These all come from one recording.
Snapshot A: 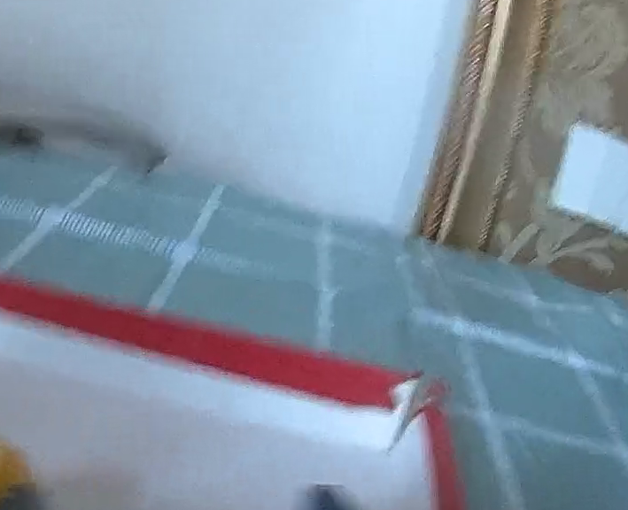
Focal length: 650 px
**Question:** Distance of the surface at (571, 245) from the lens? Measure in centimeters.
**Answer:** 67.6cm.

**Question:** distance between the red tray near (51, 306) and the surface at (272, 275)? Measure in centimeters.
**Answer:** 18.3cm.

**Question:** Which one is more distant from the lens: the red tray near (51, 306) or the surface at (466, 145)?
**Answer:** The surface at (466, 145).

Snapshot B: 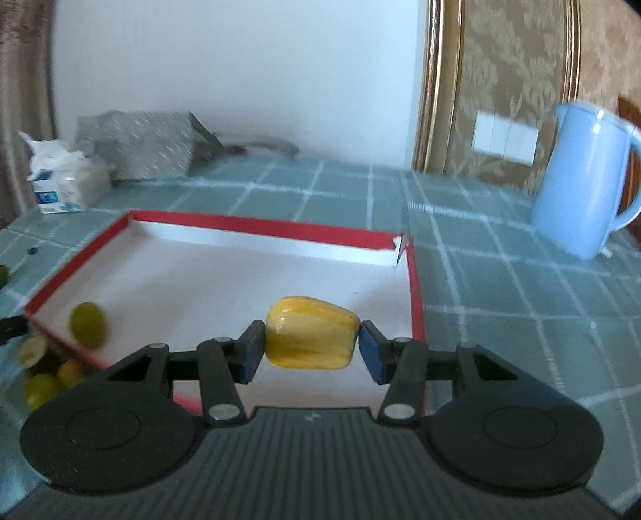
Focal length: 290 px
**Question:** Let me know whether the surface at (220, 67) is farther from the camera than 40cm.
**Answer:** Yes.

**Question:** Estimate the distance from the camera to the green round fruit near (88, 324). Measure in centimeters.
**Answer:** 17.6cm.

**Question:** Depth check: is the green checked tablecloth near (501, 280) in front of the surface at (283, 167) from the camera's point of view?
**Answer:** Yes.

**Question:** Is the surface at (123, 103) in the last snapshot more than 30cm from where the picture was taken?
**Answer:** Yes.

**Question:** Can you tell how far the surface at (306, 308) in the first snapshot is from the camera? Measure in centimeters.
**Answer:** 38.6cm.

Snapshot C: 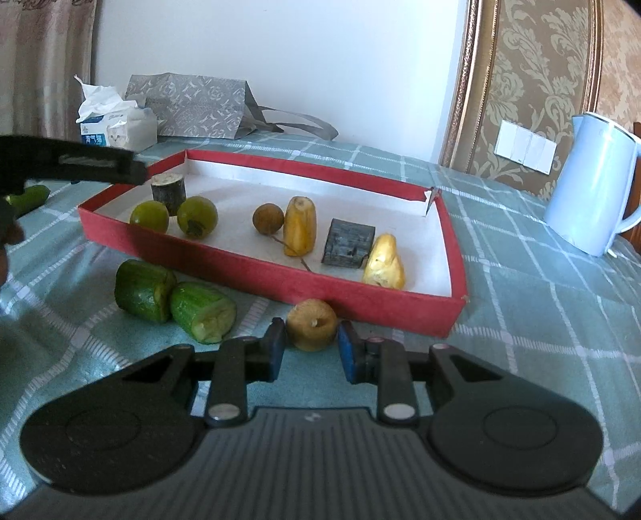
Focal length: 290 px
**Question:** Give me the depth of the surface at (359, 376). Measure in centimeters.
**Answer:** 9.5cm.

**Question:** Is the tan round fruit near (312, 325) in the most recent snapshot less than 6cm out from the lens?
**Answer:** No.

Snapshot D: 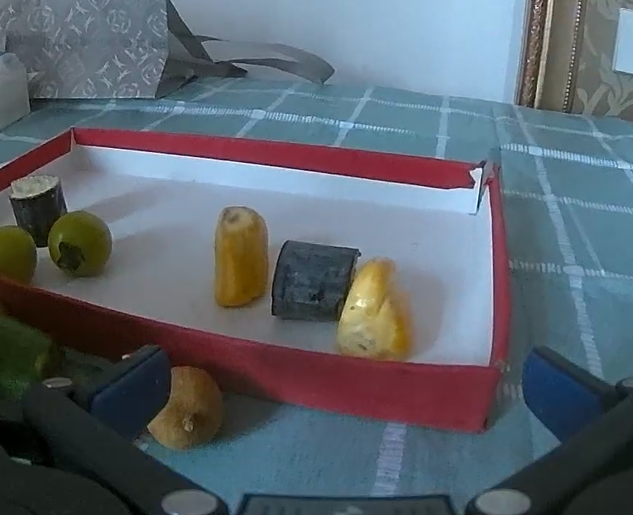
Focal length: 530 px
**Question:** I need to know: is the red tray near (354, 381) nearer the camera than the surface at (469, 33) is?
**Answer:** Yes.

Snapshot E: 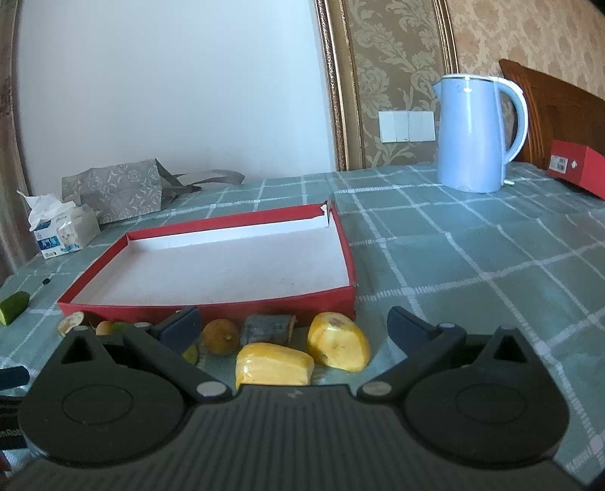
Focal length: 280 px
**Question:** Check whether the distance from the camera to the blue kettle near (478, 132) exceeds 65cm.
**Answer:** No.

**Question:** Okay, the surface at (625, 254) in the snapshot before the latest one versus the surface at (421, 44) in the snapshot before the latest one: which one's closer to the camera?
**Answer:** The surface at (625, 254) in the snapshot before the latest one.

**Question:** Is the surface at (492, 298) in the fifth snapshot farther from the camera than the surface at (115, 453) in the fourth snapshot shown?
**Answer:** Yes.

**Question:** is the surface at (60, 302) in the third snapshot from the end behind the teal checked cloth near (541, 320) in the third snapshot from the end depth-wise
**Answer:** No.

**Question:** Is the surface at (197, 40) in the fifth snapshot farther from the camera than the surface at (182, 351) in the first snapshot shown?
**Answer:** Yes.

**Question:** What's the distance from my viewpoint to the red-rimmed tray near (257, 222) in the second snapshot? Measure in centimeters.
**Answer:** 30.1cm.

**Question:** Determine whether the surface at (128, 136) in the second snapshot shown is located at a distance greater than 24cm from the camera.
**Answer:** Yes.

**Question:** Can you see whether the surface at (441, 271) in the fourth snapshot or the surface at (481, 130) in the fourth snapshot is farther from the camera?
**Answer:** The surface at (481, 130) in the fourth snapshot.

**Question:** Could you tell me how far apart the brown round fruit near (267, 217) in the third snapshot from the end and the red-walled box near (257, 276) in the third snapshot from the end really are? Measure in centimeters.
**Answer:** 8.0cm.

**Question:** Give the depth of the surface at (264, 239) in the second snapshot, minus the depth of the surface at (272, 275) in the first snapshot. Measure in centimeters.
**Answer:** -11.6cm.

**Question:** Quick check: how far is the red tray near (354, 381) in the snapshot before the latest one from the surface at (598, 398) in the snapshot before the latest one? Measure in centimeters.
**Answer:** 10.6cm.

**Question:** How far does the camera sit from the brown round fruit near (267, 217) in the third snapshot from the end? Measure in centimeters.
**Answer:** 25.2cm.

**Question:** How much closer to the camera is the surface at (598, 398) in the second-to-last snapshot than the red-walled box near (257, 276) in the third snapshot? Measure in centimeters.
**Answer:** 9.7cm.

